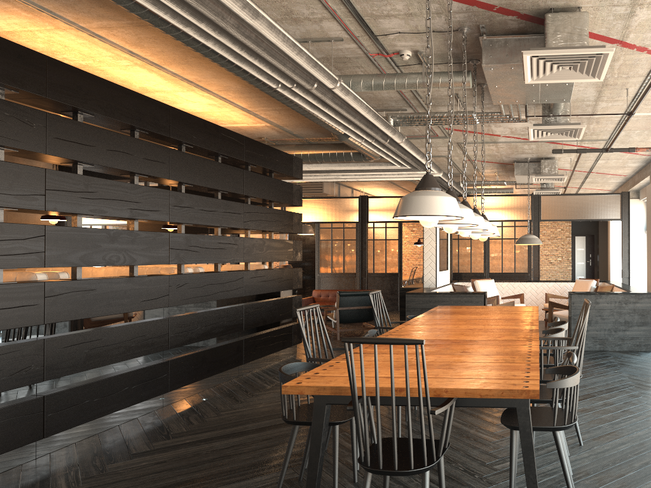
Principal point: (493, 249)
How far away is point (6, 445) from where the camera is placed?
3.33 meters

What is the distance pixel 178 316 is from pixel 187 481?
2185mm

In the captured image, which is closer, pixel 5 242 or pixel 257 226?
pixel 5 242

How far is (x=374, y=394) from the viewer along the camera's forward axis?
233cm

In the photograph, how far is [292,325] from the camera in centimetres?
720

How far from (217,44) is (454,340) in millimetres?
2481

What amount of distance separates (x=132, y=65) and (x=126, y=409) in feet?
9.93

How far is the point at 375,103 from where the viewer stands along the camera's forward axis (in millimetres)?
6007

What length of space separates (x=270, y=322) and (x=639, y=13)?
5.42 metres

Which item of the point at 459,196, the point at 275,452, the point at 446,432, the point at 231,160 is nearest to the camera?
the point at 446,432

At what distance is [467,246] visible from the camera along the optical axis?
42.6 ft

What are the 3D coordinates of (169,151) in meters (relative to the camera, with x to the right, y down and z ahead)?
(-2.95, -0.89, 4.81)

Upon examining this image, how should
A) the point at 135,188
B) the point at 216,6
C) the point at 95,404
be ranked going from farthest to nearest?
1. the point at 135,188
2. the point at 95,404
3. the point at 216,6

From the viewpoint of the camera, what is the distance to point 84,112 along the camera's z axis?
3967 millimetres

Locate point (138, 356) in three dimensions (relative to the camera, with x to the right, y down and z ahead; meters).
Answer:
(-2.97, 0.90, 4.43)

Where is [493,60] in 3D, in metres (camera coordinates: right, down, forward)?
(0.00, -1.49, 4.16)

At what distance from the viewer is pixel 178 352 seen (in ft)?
16.4

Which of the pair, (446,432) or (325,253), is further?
(325,253)

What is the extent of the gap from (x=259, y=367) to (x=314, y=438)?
4370 millimetres

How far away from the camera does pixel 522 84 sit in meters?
4.64

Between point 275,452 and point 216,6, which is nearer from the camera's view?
point 216,6

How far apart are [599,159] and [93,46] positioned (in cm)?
734

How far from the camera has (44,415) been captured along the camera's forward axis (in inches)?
141
